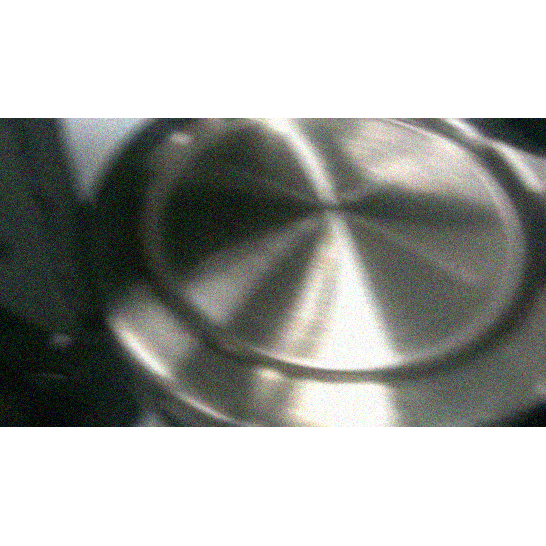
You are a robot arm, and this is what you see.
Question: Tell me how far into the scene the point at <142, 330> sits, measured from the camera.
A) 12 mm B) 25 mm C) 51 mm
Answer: C

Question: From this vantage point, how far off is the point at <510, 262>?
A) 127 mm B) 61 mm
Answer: B

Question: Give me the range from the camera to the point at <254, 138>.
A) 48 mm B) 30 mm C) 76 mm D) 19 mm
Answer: C

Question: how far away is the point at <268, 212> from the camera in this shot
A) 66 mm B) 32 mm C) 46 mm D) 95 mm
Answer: A

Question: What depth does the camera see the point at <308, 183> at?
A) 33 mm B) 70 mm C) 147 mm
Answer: B

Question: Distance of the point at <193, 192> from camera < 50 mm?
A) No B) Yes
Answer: A

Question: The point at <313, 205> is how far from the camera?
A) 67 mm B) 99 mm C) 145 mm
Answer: A

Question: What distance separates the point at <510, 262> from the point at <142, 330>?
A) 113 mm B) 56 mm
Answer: B

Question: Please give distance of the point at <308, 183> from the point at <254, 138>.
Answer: 15 mm.

